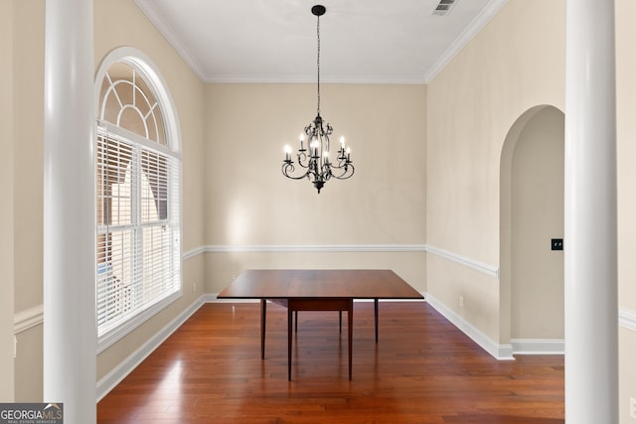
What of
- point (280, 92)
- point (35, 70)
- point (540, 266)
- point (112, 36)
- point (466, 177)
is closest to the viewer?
point (35, 70)

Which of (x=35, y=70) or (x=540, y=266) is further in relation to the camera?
(x=540, y=266)

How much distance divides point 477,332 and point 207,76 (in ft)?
14.5

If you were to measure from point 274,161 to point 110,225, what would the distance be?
2502 mm

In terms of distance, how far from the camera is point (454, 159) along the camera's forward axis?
3.96 meters

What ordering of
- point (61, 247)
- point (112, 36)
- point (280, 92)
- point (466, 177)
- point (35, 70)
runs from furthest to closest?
point (280, 92) → point (466, 177) → point (112, 36) → point (35, 70) → point (61, 247)

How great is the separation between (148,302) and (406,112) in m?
3.88

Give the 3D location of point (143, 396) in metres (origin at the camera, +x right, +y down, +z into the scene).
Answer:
(-1.21, 1.28, 2.46)

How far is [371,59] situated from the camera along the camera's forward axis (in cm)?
422

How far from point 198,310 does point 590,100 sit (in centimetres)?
440

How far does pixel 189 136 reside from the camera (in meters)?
4.27

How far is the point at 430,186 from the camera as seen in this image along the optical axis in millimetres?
4746

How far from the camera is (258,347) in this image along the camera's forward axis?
331 cm

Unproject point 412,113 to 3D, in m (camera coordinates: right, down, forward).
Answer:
(1.30, -1.34, 4.86)

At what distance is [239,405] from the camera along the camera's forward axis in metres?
2.35

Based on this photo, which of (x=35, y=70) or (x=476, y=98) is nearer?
(x=35, y=70)

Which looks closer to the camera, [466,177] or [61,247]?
[61,247]

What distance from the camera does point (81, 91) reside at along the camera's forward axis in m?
1.17

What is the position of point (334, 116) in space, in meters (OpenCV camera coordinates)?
(0.22, -1.30, 4.83)

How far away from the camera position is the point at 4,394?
1555mm

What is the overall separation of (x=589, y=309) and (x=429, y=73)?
13.2ft

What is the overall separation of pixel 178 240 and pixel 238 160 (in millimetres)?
1444

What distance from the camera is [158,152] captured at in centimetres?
348
